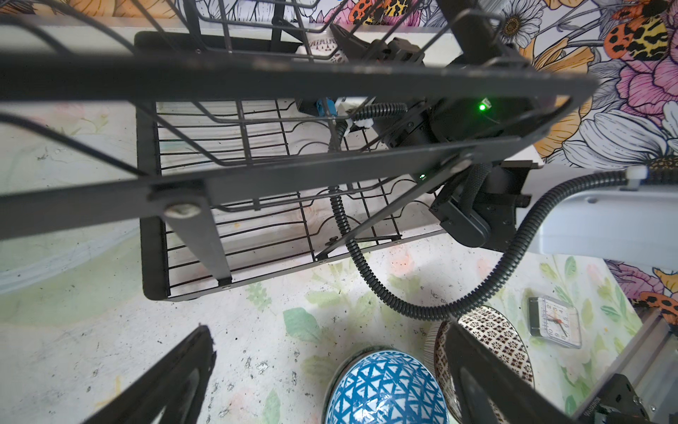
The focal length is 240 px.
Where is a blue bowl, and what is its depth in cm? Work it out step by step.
Position in the image: (387, 389)
Edge pixels: (334, 386), (439, 386)
Span in the image = 439 - 334 = 105 px
True span ≈ 10.2 cm
Distance = focal length * true span / span in the image = 240 * 10.2 / 105 = 23.3 cm
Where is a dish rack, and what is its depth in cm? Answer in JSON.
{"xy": [236, 170], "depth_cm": 6.0}
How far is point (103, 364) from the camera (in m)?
0.220
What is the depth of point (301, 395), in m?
0.257
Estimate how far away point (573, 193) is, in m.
0.163
